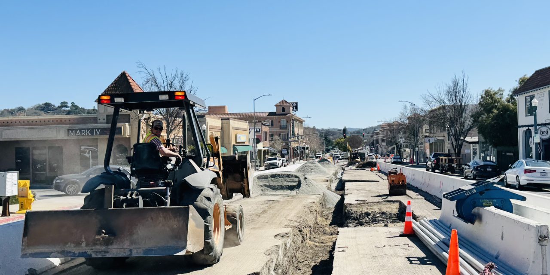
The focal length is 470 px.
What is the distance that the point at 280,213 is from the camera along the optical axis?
15586mm

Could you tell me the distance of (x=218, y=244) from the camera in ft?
24.0

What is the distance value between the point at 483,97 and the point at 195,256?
155ft

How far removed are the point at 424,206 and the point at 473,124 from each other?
36543 millimetres

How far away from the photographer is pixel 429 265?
792 centimetres

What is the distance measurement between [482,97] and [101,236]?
4876 cm

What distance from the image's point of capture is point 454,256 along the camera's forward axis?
671cm

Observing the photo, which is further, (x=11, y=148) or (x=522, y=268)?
(x=11, y=148)

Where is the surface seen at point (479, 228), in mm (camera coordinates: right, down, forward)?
(3611, 1611, 8250)

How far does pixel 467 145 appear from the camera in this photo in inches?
2518

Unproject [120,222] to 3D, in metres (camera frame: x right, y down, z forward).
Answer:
(-2.01, 1.11, 6.10)

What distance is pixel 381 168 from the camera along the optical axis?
5353 cm

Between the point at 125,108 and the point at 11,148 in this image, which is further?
the point at 11,148

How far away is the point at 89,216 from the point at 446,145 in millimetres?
68051

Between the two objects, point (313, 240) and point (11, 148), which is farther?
point (11, 148)

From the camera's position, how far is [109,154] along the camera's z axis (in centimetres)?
755

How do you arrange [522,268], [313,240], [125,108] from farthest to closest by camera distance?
[313,240] > [125,108] > [522,268]

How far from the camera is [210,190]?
7.08 meters

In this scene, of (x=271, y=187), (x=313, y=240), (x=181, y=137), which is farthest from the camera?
(x=181, y=137)

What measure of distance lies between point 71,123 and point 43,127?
2.05m

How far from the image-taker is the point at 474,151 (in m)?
60.8

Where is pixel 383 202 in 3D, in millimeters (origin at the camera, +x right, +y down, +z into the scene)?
(4296, 2588, 18594)

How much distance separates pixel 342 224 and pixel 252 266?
9956 millimetres
